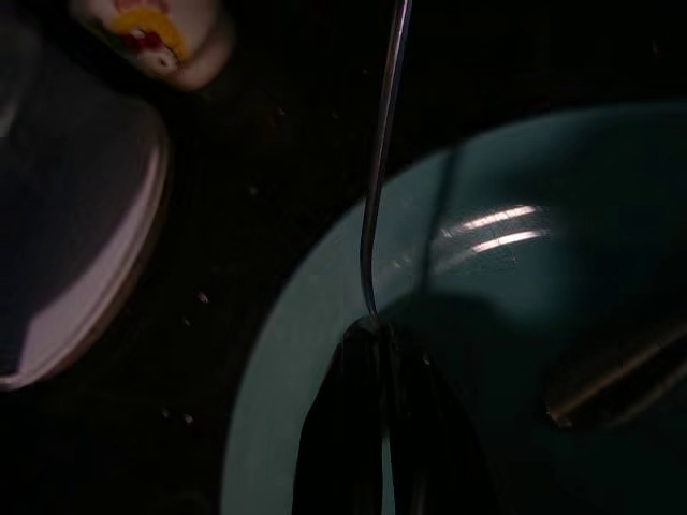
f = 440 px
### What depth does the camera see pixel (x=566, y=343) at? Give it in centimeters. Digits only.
11.7

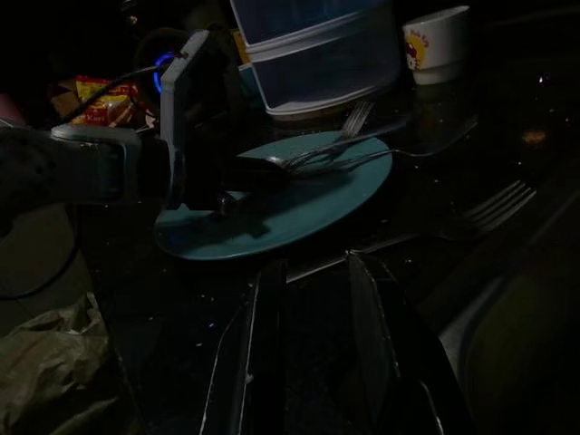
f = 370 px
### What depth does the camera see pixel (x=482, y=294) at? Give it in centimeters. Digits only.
20.5

